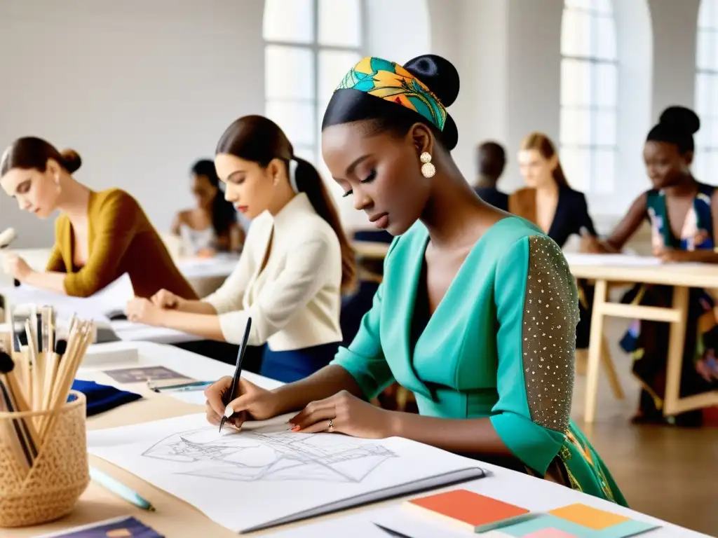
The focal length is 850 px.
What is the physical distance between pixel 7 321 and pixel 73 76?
447 centimetres

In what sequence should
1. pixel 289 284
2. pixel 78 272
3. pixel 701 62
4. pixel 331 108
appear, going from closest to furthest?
pixel 331 108, pixel 289 284, pixel 78 272, pixel 701 62

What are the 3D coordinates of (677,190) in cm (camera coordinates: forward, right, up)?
(426, 159, 39)

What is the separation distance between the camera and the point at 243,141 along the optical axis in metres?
2.23

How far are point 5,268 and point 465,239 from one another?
2.21 metres

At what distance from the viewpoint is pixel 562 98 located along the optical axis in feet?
28.6

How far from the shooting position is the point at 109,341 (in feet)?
6.75

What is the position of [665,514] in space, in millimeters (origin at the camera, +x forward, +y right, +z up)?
(2713, 973, -781)

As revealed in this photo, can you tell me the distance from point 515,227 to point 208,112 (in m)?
5.86

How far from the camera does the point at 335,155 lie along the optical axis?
1231 mm

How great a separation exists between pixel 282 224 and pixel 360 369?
95cm

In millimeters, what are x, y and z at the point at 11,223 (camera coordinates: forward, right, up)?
(5883, -2395, 317)

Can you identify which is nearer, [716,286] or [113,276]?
[113,276]

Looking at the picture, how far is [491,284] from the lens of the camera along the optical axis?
48.3 inches

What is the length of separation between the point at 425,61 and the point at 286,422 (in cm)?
57

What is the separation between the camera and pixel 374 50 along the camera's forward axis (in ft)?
26.4

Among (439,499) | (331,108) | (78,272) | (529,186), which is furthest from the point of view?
(529,186)

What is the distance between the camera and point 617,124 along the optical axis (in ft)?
30.1

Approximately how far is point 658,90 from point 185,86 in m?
5.02

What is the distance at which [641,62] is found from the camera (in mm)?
8906

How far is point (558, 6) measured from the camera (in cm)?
803

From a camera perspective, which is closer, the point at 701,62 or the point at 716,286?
the point at 716,286

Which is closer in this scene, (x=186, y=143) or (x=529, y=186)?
(x=529, y=186)
